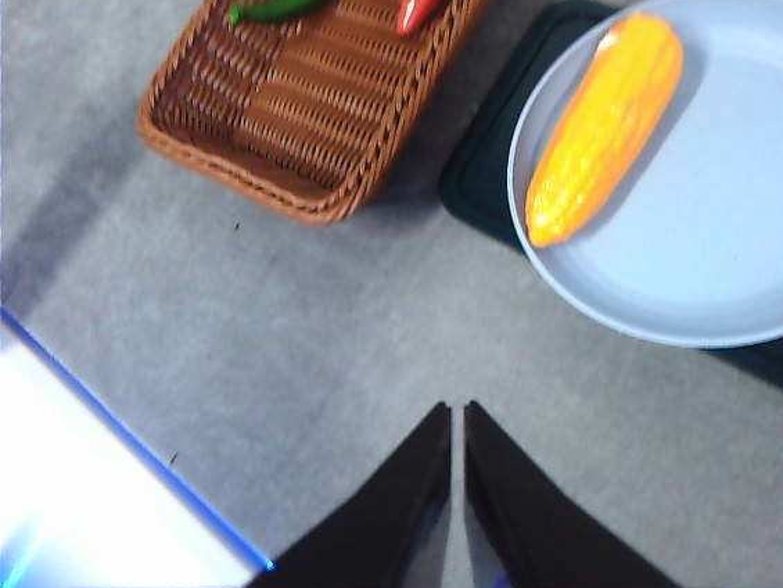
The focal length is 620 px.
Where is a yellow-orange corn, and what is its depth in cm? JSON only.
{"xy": [604, 126], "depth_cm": 32.2}
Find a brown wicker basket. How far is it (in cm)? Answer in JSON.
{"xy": [297, 113], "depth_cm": 44.1}
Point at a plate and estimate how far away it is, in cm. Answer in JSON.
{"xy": [743, 229], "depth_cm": 32.6}
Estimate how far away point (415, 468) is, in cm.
9.2
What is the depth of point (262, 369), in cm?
39.9
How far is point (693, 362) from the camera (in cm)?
32.0
